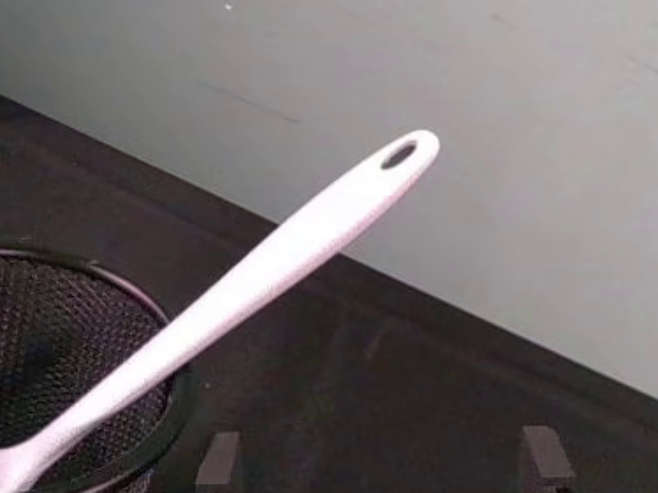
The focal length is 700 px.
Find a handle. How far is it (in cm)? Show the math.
Position in the image: (328, 222)
Edge pixels: (31, 460), (435, 137)
Apparent size = sqrt((435 - 31)^2 + (460 - 137)^2) = 517 px
Physical size ≈ 13.2 cm
Depth = focal length * physical size / apparent size = 700 * 13.2 / 517 = 17.9 cm
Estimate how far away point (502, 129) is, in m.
0.698
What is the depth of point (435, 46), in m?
0.688
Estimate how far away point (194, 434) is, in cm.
30.2
